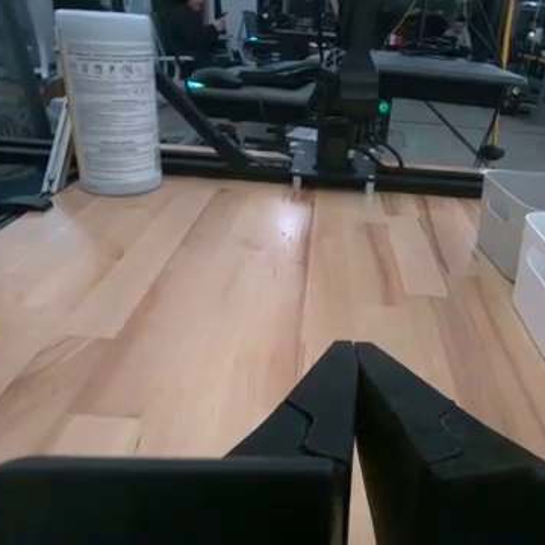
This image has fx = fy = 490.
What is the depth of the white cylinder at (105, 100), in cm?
57.5
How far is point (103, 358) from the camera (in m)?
0.34
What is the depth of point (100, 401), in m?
0.31
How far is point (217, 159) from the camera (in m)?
0.74
